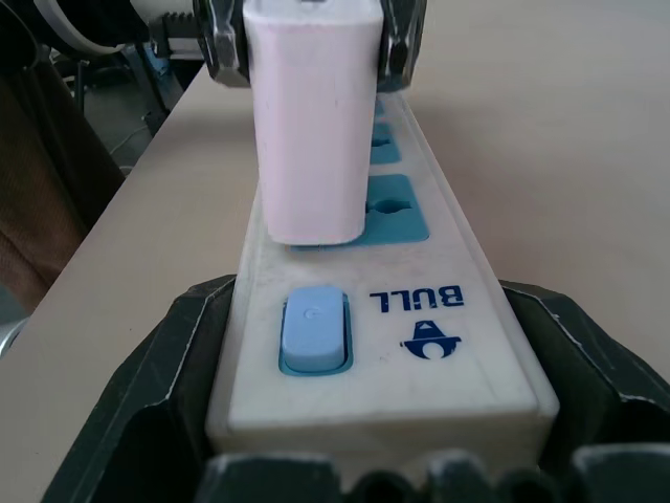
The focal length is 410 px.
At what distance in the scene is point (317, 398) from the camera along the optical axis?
0.064 metres

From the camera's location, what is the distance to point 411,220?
9.7 cm

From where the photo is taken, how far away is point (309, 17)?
0.067 meters

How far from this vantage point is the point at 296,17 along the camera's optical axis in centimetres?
6.7

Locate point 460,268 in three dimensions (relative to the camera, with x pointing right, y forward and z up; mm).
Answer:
(26, 83, -4)

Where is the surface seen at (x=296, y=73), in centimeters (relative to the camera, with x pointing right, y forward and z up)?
(-0.6, 7.1, 3.0)

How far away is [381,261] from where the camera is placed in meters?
0.086

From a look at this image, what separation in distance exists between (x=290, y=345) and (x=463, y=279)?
0.036 meters

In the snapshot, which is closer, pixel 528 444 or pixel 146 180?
pixel 528 444

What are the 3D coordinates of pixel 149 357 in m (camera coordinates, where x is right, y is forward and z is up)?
(-0.028, 0.065, -0.017)

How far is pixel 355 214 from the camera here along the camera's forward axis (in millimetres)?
86

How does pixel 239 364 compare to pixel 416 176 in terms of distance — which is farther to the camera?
pixel 416 176

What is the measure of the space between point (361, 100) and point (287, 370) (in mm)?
49

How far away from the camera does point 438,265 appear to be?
0.276ft

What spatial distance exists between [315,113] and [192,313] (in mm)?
42

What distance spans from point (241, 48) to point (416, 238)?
0.051m

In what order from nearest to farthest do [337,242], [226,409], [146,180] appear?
1. [226,409]
2. [337,242]
3. [146,180]

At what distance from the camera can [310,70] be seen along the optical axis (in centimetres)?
7.0

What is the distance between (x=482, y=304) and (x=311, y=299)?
0.031 meters

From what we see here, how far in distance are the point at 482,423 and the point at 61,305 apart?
0.165 m

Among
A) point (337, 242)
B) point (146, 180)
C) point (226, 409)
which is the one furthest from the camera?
point (146, 180)

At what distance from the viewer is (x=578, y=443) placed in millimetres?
62

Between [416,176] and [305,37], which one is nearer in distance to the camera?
[305,37]
